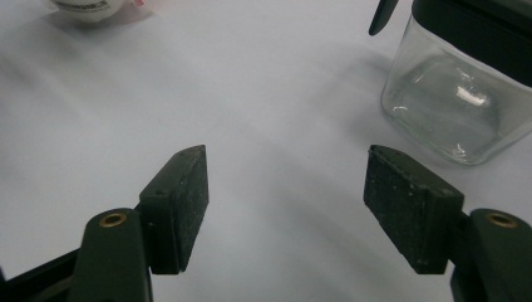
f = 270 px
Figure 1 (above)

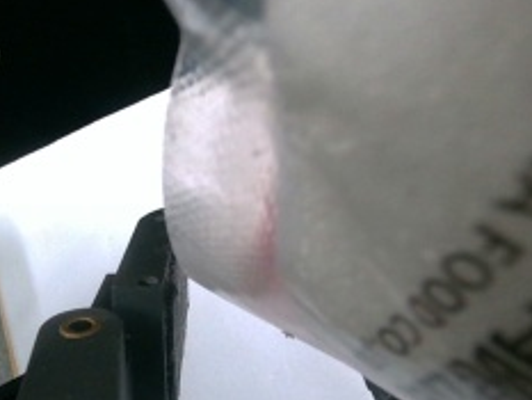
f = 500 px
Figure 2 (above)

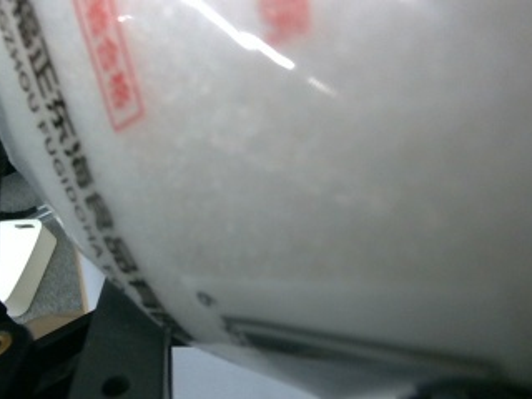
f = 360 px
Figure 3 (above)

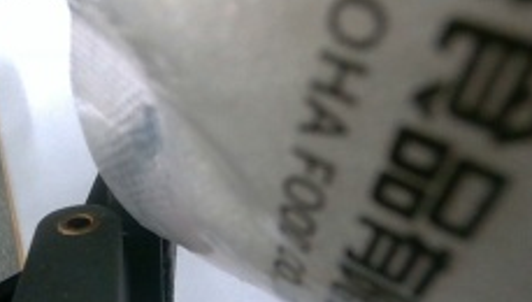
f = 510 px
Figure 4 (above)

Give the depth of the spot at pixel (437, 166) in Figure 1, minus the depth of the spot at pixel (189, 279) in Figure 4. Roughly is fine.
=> -60 millimetres
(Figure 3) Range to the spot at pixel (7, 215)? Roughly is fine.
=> roughly 1134 millimetres
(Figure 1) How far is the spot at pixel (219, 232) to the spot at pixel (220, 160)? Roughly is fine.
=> roughly 44 millimetres
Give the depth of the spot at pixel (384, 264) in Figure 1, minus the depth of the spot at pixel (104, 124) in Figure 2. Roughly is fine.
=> -243 millimetres
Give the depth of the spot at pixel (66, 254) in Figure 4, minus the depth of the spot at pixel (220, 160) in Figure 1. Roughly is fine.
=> -97 millimetres
